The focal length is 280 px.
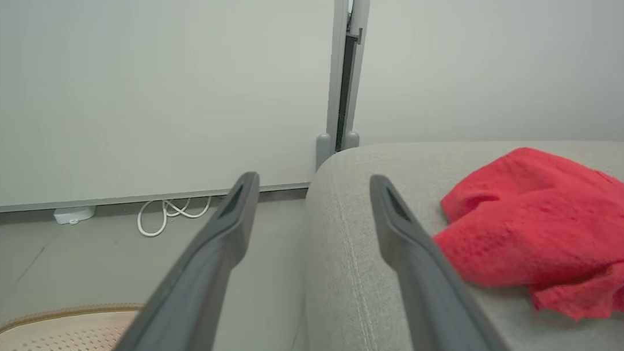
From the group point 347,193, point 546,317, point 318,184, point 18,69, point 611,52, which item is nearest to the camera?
point 546,317

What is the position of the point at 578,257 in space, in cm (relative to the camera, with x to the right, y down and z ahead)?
(18.0, 5.5, 18.0)

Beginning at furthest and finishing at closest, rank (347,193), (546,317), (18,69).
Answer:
1. (18,69)
2. (347,193)
3. (546,317)

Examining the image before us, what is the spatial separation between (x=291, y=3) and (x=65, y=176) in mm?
690

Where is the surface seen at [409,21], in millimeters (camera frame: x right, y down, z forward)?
(218, -347, 609)

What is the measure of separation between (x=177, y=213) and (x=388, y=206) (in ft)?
2.796

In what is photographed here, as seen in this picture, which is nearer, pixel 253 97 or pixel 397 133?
pixel 253 97

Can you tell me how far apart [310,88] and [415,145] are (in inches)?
11.85

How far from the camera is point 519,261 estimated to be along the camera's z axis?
0.672ft

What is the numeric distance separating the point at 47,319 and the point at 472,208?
603 mm

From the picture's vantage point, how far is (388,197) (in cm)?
9.1

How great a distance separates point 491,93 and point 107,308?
962 millimetres

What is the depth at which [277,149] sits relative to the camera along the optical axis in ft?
2.473

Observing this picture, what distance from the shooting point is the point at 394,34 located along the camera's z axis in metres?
0.624

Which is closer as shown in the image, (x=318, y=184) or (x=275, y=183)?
(x=318, y=184)

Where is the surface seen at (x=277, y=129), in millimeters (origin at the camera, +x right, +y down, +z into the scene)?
(-90, -119, 719)

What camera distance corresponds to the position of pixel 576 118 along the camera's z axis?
0.820 metres

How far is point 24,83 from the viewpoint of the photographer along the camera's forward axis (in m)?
0.556

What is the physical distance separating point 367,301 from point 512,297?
0.410 ft

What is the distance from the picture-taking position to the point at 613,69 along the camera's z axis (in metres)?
0.725

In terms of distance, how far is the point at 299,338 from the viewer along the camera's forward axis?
556 mm

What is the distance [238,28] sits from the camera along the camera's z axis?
57.0 centimetres

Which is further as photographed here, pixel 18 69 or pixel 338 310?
pixel 18 69
